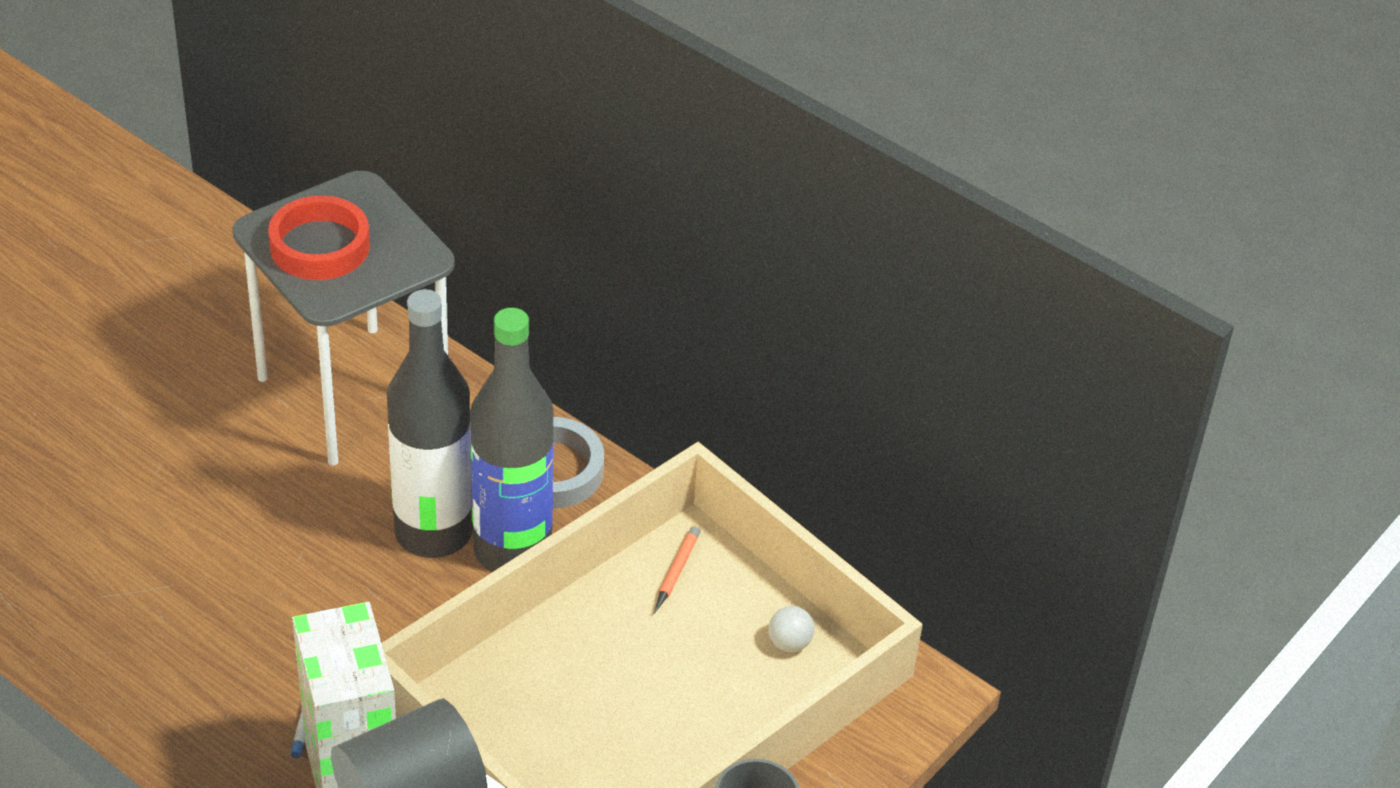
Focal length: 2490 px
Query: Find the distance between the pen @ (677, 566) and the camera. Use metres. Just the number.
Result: 2.38
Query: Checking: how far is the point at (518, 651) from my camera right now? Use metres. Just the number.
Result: 2.31
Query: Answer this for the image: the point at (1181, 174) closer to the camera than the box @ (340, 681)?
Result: no
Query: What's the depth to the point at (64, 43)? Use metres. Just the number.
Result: 4.13
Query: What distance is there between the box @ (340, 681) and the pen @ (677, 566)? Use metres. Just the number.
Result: 0.43
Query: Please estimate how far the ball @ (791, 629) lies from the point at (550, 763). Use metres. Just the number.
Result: 0.26
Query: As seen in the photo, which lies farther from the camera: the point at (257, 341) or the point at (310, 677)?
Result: point at (257, 341)
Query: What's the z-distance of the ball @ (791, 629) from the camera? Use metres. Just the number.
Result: 2.30
